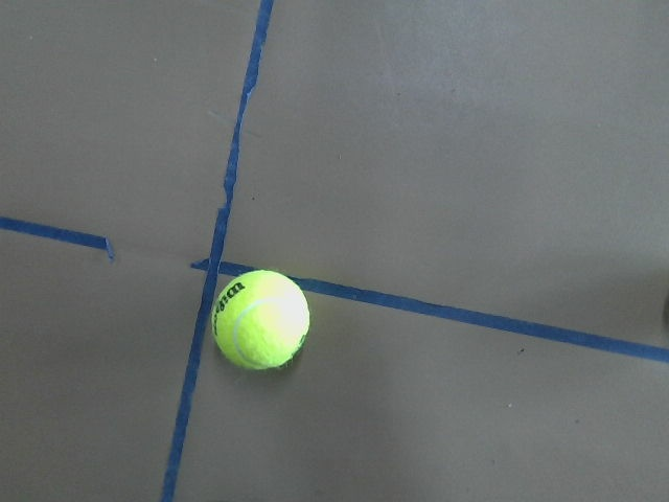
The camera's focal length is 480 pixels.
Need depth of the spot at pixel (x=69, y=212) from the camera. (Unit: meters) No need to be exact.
~0.39m
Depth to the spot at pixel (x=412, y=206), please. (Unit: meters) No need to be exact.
~0.37m
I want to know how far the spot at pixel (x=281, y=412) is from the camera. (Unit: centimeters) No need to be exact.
~38cm
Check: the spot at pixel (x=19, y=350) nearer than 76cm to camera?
yes
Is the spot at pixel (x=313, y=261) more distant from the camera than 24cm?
yes
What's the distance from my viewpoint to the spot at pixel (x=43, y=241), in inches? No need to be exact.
~16in
